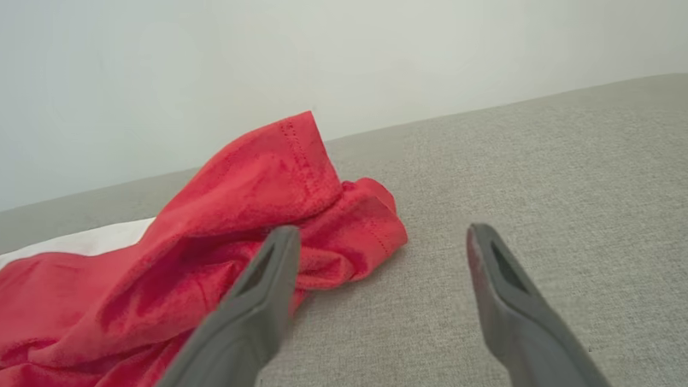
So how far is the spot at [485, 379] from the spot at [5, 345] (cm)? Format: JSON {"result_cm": 24.5}
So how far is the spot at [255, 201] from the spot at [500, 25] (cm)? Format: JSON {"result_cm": 50.6}
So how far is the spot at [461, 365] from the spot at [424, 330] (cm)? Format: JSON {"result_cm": 2.8}
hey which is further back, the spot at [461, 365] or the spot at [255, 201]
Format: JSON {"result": "spot at [255, 201]"}
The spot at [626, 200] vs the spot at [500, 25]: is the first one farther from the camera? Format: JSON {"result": false}
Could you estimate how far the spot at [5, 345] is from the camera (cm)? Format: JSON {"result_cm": 22.9}
